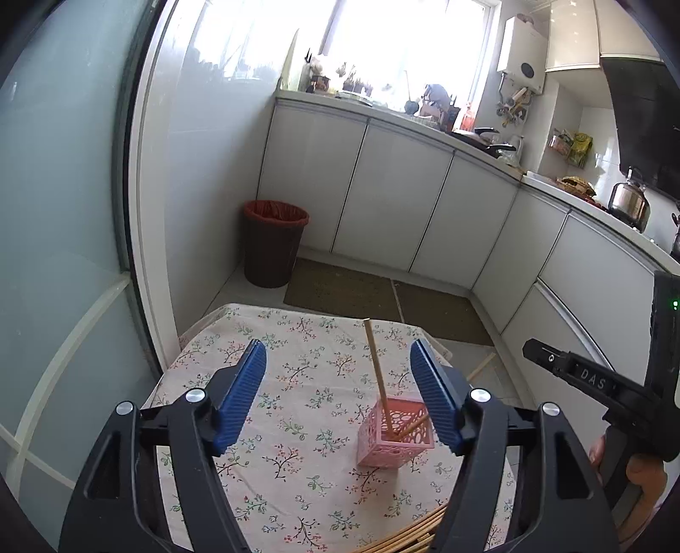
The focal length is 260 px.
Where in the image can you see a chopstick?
(480, 368)

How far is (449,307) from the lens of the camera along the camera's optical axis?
49.90 inches

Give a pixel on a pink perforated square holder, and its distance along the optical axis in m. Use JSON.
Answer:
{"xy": [397, 433], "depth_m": 0.309}

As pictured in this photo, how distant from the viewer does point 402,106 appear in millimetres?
1372

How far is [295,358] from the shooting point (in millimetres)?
452

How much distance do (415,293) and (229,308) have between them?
1003 millimetres

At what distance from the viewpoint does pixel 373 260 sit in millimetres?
1274

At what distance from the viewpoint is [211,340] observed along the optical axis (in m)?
0.431

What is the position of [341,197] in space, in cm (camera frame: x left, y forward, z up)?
(-0.6, 110.8, 35.3)

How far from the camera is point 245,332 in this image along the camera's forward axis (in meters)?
0.472

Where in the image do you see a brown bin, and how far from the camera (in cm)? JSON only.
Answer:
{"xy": [274, 242], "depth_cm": 92.3}

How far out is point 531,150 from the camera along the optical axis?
47.22 inches

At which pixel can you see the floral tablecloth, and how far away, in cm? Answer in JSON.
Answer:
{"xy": [297, 374], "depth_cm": 42.4}

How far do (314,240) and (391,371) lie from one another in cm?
85.5

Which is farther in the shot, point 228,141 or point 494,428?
point 228,141

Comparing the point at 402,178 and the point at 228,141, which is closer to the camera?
the point at 228,141

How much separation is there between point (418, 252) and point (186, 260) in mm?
1012

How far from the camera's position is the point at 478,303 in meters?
1.275

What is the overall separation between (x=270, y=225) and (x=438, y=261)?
841 mm

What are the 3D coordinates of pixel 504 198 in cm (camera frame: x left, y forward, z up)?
(-80.1, 105.7, 38.9)

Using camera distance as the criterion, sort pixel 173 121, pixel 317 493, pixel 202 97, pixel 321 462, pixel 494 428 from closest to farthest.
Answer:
1. pixel 494 428
2. pixel 317 493
3. pixel 321 462
4. pixel 173 121
5. pixel 202 97
